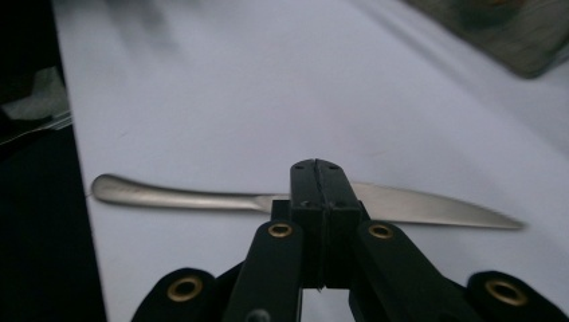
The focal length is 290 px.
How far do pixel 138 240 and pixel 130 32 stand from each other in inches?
8.01

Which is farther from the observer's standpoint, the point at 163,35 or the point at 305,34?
the point at 163,35

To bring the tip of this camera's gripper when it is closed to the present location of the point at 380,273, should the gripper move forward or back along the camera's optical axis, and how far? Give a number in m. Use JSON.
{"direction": "back", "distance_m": 0.056}

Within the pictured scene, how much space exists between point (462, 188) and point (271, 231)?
0.12 metres

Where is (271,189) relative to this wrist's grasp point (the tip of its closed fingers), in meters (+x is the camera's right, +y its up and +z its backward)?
(-0.016, -0.010, -0.053)

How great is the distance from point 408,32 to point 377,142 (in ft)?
0.33

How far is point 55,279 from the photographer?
21.6 centimetres

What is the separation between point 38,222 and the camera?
0.24 metres

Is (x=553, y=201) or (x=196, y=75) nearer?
(x=553, y=201)

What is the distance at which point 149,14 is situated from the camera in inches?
10.97

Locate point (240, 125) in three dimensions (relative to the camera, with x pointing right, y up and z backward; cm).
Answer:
(-2.9, 2.3, -19.3)

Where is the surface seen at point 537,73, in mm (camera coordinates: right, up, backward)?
(151, 52, -173)

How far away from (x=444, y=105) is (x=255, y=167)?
0.12 metres

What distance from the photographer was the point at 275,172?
171 millimetres

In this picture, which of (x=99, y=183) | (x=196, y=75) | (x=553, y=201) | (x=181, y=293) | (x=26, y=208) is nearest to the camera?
(x=181, y=293)

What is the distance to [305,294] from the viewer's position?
0.13 m

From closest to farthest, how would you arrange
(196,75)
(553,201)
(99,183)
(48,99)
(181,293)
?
(181,293) → (553,201) → (99,183) → (196,75) → (48,99)

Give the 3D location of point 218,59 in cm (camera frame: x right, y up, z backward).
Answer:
(-5.2, 8.0, -23.0)

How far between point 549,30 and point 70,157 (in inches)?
15.00

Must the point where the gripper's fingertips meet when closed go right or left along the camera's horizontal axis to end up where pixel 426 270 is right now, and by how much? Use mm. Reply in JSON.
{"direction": "right", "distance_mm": 19}

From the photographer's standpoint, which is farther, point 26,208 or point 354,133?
point 26,208

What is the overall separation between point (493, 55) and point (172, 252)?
0.23 meters

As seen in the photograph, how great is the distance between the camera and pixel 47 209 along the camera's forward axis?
0.25m

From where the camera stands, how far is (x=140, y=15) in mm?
280

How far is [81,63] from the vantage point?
0.834 feet

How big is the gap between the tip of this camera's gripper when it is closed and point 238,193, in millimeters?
65

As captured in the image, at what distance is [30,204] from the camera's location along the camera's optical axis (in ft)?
0.84
